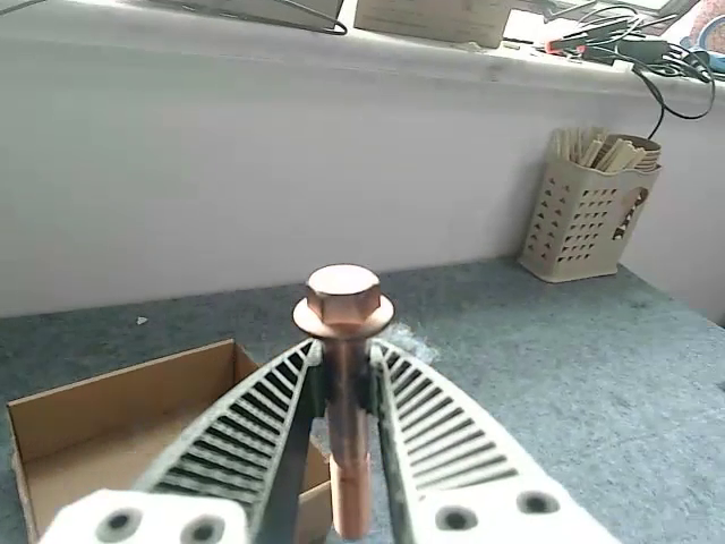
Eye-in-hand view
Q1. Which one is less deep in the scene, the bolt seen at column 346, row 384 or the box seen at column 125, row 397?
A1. The bolt

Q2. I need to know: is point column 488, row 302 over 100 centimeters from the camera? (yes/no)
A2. No

